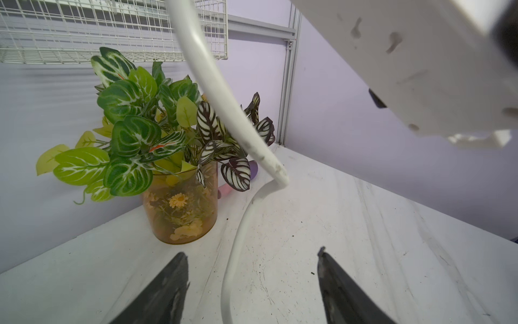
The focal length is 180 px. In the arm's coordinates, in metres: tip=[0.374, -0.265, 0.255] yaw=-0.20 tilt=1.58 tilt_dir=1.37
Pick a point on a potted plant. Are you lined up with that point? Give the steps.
Potted plant: pixel (182, 207)
Going straight down, the gripper lands: below the picture
Error right in the picture ≈ -0.122 m
Error up in the picture ≈ 0.195 m
Picture right, in the arm's axes = (cos(yaw), sin(yaw)) = (cos(-0.20), sin(-0.20)) = (0.980, -0.199)
Picture up, in the arm's axes = (-sin(yaw), cos(yaw)) = (0.199, 0.980)
Move = error right * picture right + error up * picture up = -0.122 * (0.980, -0.199) + 0.195 * (0.199, 0.980) = (-0.081, 0.215) m
Goal = tip + move = (0.374, -0.265) + (-0.081, 0.215) = (0.293, -0.050) m
Distance to move = sqrt((-0.081)^2 + 0.215^2) = 0.230 m
Lined up (within 0.02 m)? 0.230 >= 0.02, so no
